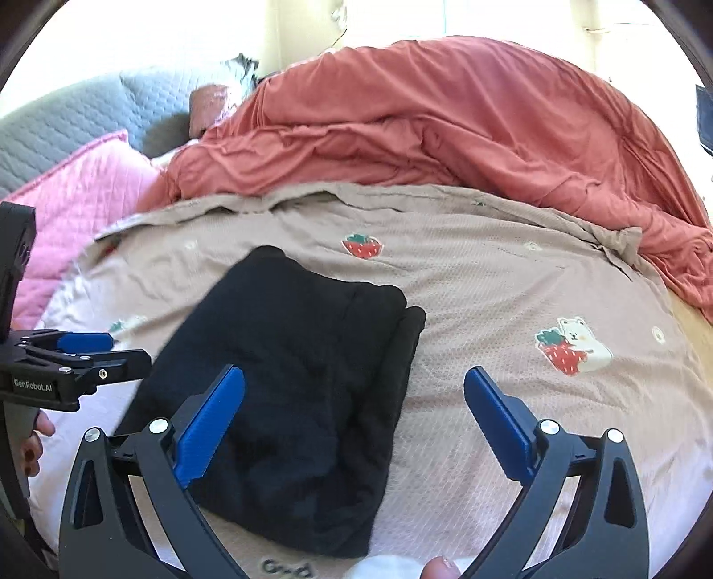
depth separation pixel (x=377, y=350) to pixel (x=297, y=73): 26 cm
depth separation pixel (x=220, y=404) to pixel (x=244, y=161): 41 cm
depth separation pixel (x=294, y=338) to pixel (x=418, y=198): 25 cm
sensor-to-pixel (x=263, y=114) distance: 52 cm
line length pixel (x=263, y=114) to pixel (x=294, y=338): 58 cm
